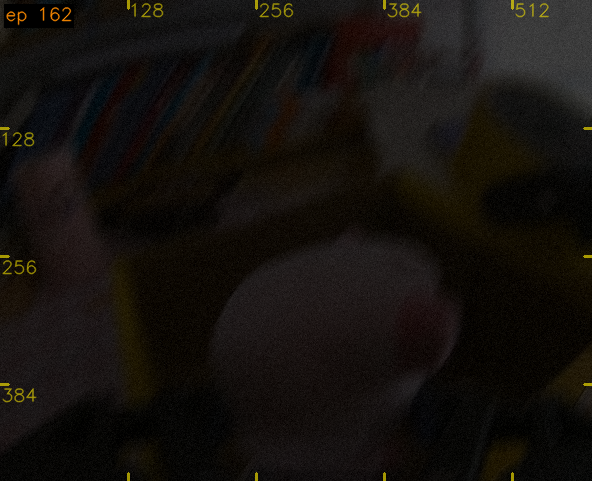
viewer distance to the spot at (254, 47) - 63.2 cm
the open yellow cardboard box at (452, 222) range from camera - 27.7 cm
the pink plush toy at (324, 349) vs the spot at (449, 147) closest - The pink plush toy at (324, 349)
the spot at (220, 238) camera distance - 27.7 cm
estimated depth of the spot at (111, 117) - 56.7 cm
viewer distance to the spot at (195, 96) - 62.3 cm
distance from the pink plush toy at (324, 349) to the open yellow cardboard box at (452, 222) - 21.7 cm
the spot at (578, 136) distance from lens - 15.9 cm
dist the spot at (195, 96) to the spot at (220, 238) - 43.8 cm
